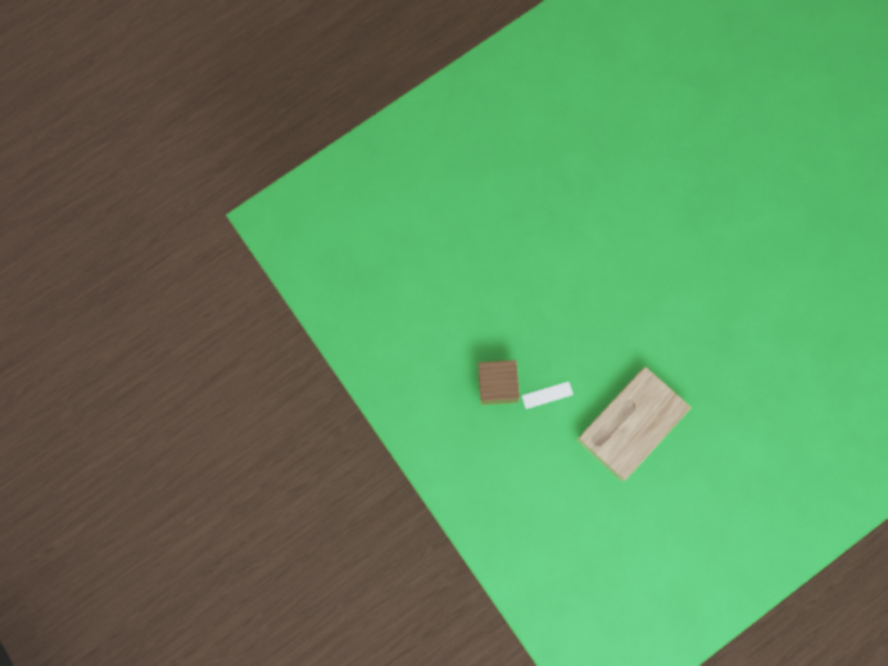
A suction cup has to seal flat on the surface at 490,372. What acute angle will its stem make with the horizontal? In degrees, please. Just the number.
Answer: 90
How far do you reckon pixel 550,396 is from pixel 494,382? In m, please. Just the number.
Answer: 0.090
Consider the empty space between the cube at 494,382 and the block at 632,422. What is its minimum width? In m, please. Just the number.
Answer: 0.091
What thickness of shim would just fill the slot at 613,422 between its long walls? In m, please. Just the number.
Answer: 0.017
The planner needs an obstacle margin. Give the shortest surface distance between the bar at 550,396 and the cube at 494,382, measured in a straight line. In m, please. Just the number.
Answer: 0.006
